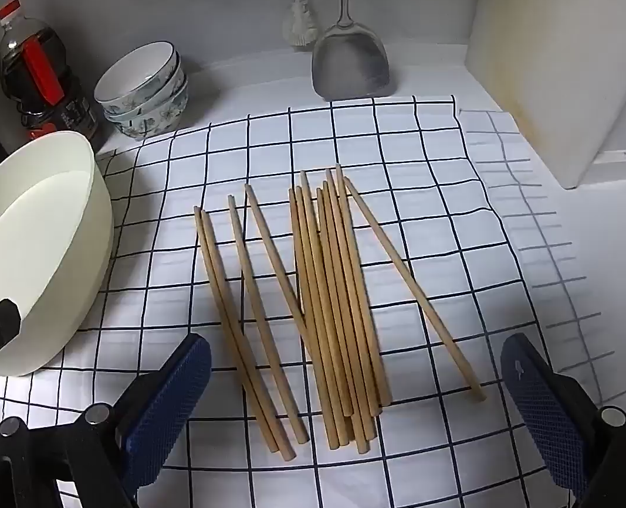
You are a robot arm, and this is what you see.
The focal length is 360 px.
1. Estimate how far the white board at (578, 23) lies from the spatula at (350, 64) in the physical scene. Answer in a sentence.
It comes to 260 mm.
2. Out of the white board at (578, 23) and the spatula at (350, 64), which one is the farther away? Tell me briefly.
The spatula, by depth.
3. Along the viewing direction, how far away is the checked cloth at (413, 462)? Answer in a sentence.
I'd say 210 mm.
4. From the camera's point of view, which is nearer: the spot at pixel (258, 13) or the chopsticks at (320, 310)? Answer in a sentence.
It's the chopsticks at (320, 310).
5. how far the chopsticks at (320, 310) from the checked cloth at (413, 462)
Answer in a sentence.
I get 135 mm.
